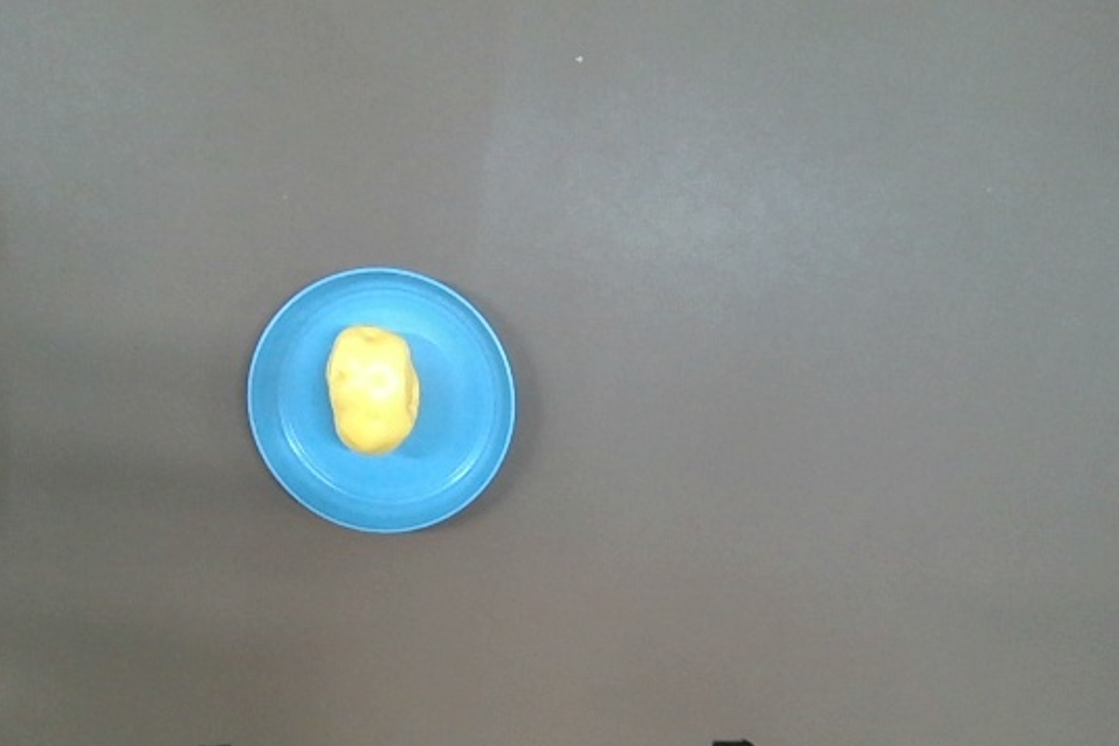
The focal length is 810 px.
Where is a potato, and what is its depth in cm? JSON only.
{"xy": [371, 392], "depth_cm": 55.6}
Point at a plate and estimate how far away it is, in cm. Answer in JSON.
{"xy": [465, 436], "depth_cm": 61.2}
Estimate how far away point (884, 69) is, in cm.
56.5
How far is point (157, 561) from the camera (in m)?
0.64
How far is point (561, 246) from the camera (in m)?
0.59
